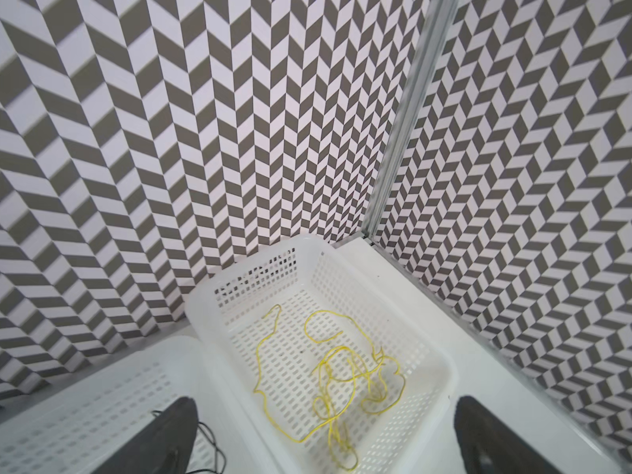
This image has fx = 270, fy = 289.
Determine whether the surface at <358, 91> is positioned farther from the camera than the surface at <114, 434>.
yep

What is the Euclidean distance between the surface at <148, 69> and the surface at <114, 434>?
Estimated: 0.407m.

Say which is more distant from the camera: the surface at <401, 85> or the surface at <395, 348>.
My answer is the surface at <401, 85>.

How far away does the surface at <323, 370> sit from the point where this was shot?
About 0.433m from the camera.

